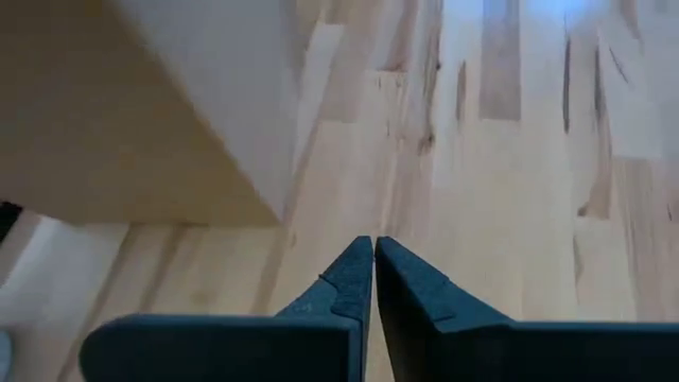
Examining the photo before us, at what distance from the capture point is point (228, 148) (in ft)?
0.747

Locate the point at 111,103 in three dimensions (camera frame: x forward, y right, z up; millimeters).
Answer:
(184, -125, 49)

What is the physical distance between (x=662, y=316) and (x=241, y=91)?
1.236 feet

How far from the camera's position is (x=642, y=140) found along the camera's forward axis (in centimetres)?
34.7

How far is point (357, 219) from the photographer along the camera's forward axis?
342 mm

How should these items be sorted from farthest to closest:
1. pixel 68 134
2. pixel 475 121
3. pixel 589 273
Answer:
pixel 475 121, pixel 589 273, pixel 68 134

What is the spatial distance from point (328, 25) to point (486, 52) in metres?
0.211

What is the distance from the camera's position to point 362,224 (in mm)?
339

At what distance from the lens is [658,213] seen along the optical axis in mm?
313

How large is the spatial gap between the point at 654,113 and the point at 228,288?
1.550ft

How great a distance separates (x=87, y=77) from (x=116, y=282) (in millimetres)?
245

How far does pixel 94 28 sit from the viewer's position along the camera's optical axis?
141mm

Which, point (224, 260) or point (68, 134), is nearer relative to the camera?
point (68, 134)

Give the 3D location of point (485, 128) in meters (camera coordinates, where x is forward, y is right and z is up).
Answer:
(0.372, 0.155, 0.071)

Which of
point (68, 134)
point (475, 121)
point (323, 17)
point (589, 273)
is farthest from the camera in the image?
point (323, 17)

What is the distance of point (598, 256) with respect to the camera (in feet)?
0.993

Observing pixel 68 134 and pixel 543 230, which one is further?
pixel 543 230

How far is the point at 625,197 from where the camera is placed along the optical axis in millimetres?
323

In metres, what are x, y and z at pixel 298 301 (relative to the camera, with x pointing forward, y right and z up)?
(0.065, -0.008, -0.020)

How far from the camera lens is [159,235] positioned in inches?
14.00

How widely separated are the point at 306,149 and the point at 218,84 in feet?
0.587

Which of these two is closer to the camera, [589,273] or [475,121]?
[589,273]

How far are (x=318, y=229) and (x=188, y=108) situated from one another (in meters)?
0.184
